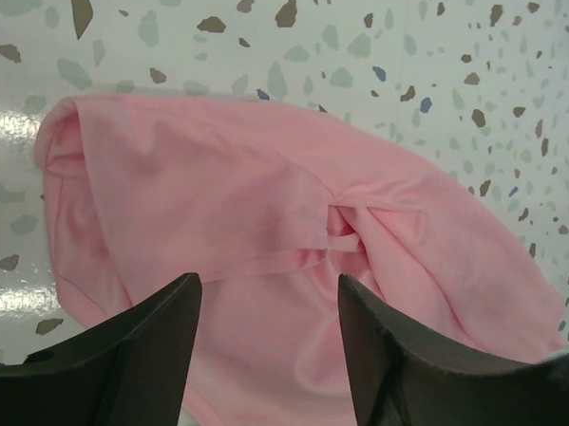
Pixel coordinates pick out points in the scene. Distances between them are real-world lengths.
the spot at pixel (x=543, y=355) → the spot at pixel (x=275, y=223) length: 0.389 meters
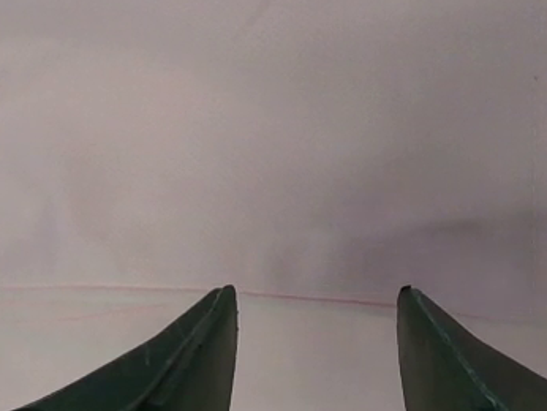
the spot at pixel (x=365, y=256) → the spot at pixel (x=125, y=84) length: 0.092 meters
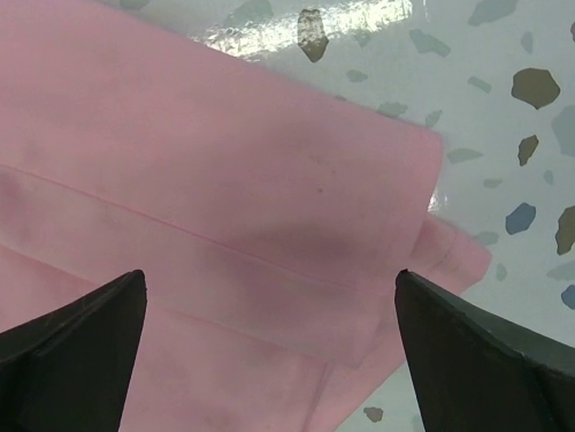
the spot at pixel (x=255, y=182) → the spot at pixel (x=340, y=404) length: 0.124 meters
